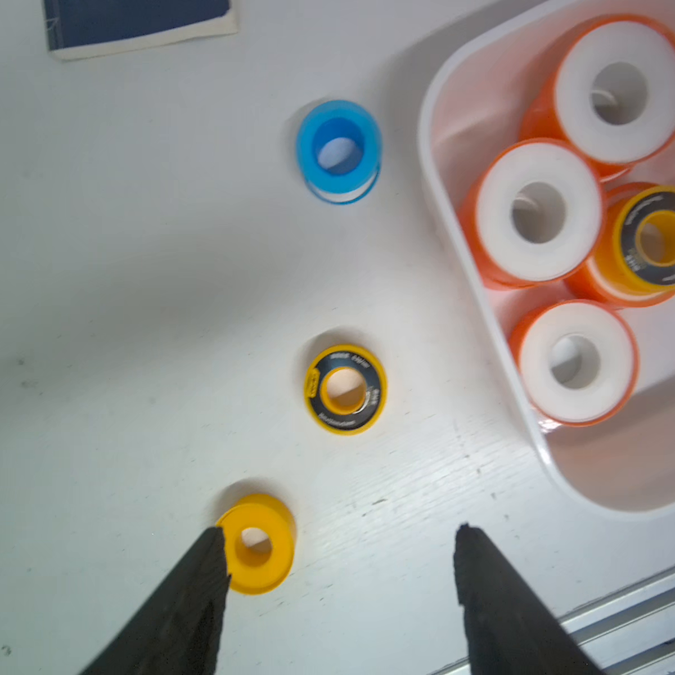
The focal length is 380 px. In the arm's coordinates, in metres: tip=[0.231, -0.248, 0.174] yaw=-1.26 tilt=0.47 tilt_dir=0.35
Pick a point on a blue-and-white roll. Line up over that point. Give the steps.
Blue-and-white roll: at (337, 146)
Going straight down, the gripper lands at: (357, 417)
Gap right in the image ~ -0.014 m
Gap up in the image ~ 0.169 m
Image right, in the arm's axes = (cos(yaw), sin(yaw)) = (cos(-1.26), sin(-1.26)) = (0.306, -0.952)
Image up, in the arm's axes = (-sin(yaw), cos(yaw)) = (0.952, 0.306)
Move = gap right * image right + gap up * image up = -0.014 * (0.306, -0.952) + 0.169 * (0.952, 0.306) = (0.157, 0.065) m
Goal = tip + move = (0.231, -0.248) + (0.157, 0.065) = (0.388, -0.183) m
Length of the move = sqrt(0.157**2 + 0.065**2) = 0.170 m
Lined up to begin with (within 0.02 m)? 0.170 >= 0.02, so no
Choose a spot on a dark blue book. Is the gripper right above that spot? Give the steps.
Dark blue book: at (90, 26)
Going straight down, the gripper lands at: (357, 417)
Gap right in the image ~ -0.180 m
Gap up in the image ~ 0.244 m
Image right, in the arm's axes = (cos(yaw), sin(yaw)) = (cos(-1.26), sin(-1.26)) = (0.306, -0.952)
Image up, in the arm's axes = (-sin(yaw), cos(yaw)) = (0.952, 0.306)
Move = gap right * image right + gap up * image up = -0.180 * (0.306, -0.952) + 0.244 * (0.952, 0.306) = (0.177, 0.246) m
Goal = tip + move = (0.231, -0.248) + (0.177, 0.246) = (0.408, -0.002) m
Length of the move = sqrt(0.177**2 + 0.246**2) = 0.303 m
Lined up (within 0.02 m)? 0.303 >= 0.02, so no
